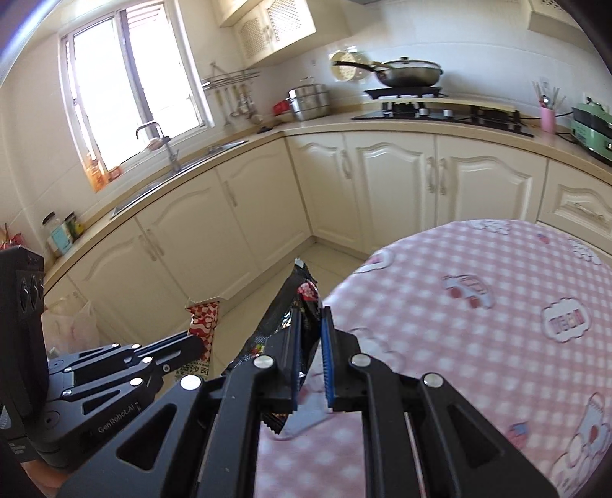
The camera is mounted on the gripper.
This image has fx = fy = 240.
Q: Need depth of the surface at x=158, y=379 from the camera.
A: 10.2 centimeters
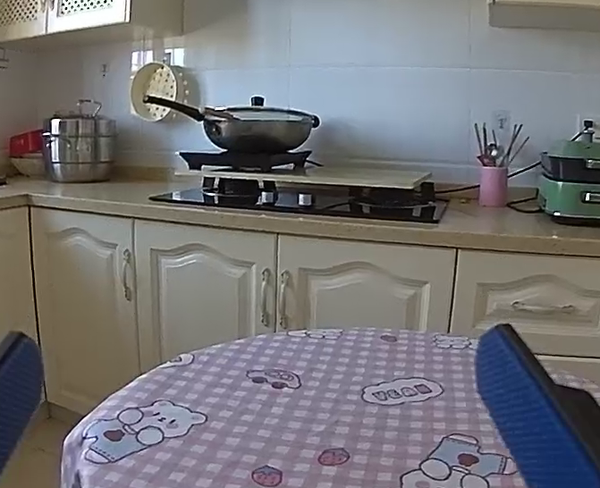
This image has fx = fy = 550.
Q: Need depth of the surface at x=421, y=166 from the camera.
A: 170.2 centimeters
